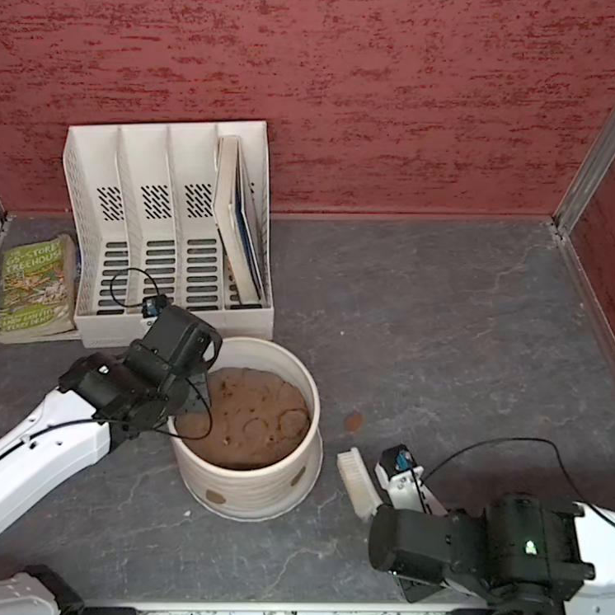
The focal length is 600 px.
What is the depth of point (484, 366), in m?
1.022
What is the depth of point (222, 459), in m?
0.801
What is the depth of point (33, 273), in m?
1.089
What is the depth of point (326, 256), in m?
1.174
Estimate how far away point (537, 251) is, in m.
1.188
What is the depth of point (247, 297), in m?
1.083
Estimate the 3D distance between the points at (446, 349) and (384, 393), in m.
0.146
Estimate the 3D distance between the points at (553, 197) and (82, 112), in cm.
95.3
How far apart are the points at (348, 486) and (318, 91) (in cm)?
65.1
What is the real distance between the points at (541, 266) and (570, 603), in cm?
80.6
